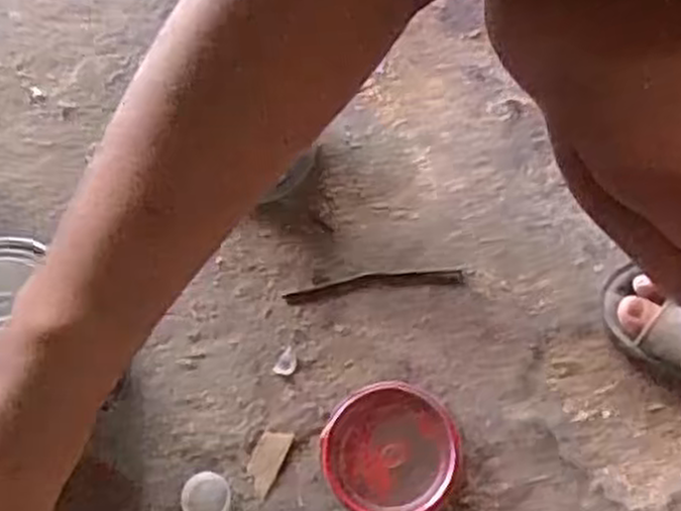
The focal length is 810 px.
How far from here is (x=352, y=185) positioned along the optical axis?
703mm

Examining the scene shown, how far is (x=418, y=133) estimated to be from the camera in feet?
2.36

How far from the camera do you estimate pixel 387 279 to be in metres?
0.66

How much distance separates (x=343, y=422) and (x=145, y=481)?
0.491 feet

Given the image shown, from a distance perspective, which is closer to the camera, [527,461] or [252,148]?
[252,148]

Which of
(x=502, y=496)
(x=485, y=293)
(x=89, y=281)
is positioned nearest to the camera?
(x=89, y=281)

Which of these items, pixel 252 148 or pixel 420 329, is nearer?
pixel 252 148

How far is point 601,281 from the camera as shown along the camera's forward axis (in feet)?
2.15

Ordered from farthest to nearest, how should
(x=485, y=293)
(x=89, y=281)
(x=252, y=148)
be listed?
1. (x=485, y=293)
2. (x=252, y=148)
3. (x=89, y=281)

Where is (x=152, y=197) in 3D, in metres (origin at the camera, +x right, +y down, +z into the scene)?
(-0.070, -0.022, 0.305)

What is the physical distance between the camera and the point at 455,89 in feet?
2.41

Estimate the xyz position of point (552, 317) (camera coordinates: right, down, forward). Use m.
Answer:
(0.171, 0.050, 0.646)

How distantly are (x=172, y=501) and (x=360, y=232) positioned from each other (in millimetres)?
258

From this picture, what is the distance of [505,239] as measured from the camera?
674 millimetres

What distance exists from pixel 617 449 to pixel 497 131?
0.942ft

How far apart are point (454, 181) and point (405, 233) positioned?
0.07 metres

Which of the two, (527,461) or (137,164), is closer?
(137,164)

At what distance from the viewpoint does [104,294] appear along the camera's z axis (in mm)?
303

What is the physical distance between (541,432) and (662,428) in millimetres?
95

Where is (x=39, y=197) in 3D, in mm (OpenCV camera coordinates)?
(-255, -49, 694)

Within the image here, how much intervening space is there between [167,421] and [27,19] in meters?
0.43

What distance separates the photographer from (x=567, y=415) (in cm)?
61.7

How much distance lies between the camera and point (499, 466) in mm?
593
